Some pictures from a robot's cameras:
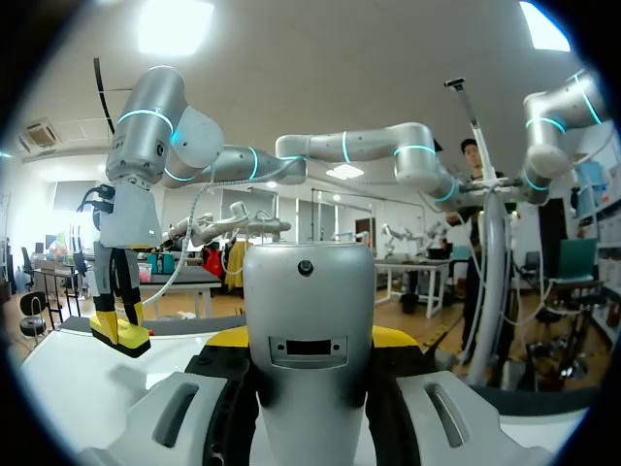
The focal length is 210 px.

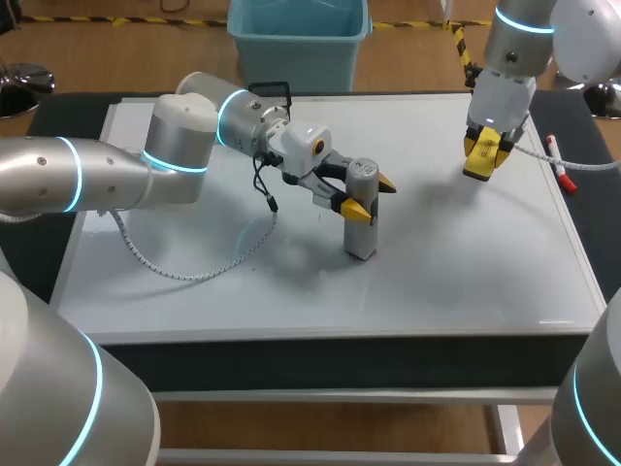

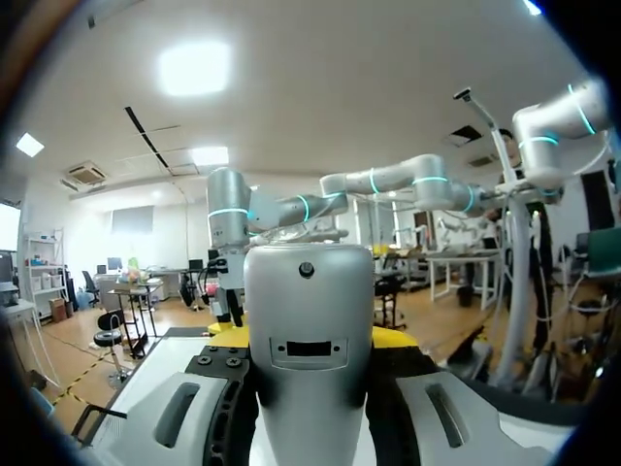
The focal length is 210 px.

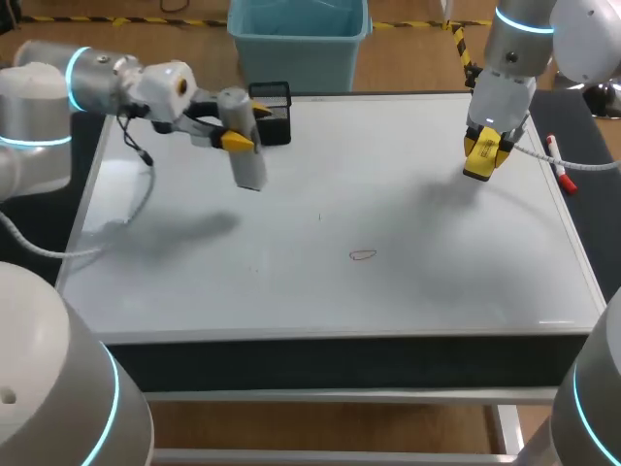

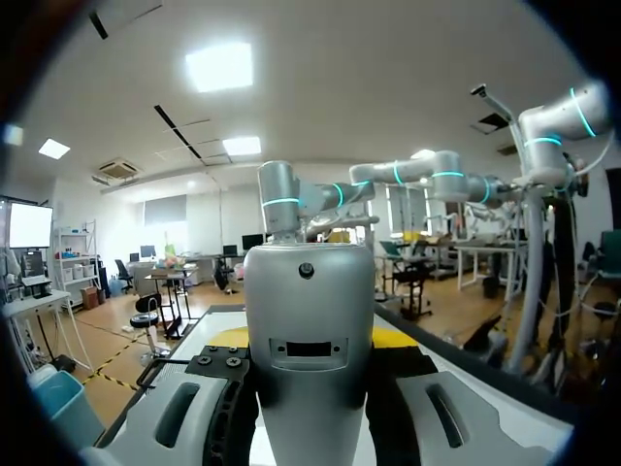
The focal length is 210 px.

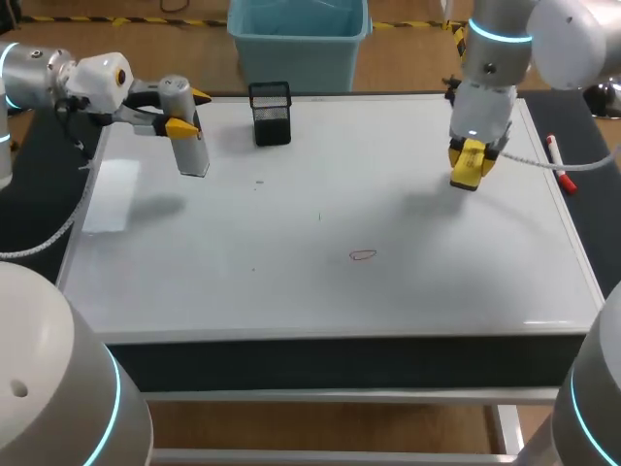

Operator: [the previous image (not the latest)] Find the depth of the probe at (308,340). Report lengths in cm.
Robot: 7
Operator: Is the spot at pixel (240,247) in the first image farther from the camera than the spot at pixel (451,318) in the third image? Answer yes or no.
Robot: yes
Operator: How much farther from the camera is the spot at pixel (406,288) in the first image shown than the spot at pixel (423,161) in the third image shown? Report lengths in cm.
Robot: 281
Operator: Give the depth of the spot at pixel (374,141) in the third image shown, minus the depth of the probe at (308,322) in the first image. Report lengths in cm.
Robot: 280
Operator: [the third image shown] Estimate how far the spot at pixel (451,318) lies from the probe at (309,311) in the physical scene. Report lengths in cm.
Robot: 281
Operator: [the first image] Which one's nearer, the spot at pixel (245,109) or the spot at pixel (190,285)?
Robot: spot at pixel (190,285)
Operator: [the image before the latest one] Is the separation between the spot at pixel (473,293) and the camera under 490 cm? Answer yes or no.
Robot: yes
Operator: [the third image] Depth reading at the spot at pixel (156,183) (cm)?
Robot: 304
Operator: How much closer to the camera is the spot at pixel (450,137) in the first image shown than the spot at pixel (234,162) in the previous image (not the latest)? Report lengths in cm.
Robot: 132
